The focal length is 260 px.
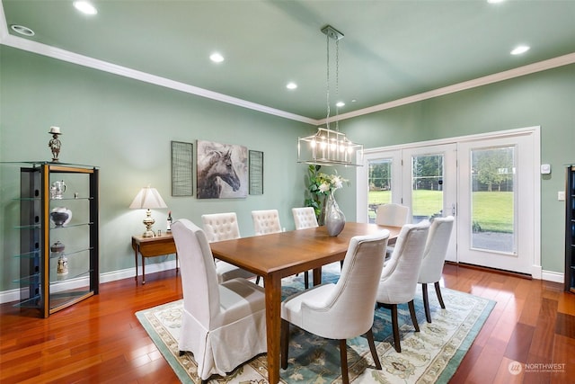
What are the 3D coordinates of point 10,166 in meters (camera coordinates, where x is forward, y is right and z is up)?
(2.83, -3.07, 0.28)

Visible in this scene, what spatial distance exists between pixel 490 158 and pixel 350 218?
8.87 ft

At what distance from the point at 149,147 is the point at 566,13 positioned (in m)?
5.02

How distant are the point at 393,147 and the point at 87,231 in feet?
16.8

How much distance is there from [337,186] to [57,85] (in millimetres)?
3566

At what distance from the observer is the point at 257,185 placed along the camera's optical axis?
5.10m

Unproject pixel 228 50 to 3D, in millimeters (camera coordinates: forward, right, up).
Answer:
(3109, -716, 1716)

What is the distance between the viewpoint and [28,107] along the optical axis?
2928 mm

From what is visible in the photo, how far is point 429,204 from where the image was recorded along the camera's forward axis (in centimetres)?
457

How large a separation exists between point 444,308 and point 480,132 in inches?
113

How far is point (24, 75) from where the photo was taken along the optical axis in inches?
114

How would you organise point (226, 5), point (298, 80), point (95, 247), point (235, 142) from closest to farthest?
point (226, 5) < point (95, 247) < point (298, 80) < point (235, 142)

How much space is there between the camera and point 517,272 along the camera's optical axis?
373 cm

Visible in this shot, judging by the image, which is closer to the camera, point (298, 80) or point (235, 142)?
point (298, 80)

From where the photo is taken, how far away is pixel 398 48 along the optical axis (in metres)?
3.04

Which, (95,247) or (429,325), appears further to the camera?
(95,247)

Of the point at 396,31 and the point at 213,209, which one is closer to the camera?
the point at 396,31

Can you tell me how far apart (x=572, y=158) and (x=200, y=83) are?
5.24 metres

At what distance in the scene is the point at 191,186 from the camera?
13.8 ft

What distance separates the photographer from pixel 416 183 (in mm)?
4711

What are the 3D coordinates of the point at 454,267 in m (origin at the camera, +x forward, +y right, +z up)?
(4.18, 2.72, -1.23)

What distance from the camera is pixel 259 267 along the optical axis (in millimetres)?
1656

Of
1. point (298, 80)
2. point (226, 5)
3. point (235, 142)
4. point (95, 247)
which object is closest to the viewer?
point (226, 5)
